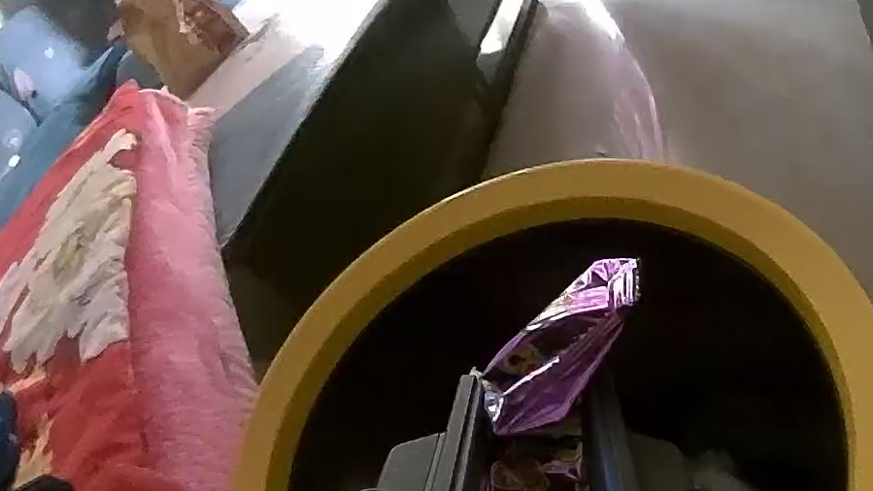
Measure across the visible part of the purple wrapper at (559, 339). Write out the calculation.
Physical size: about 1.6 cm
Edge pixels: (536, 316), (593, 373)
Size in the image = sqrt((593 - 536)^2 + (373 - 316)^2) = 81 px
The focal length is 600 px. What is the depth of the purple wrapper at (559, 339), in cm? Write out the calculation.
Depth = focal length * physical size / size in the image = 600 * 1.6 / 81 = 11.9 cm
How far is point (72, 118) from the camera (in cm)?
176.1
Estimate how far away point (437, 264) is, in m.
0.292
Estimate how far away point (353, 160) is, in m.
0.763
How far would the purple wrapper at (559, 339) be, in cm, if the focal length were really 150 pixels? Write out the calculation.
Depth = focal length * physical size / size in the image = 150 * 1.6 / 81 = 3.0 cm
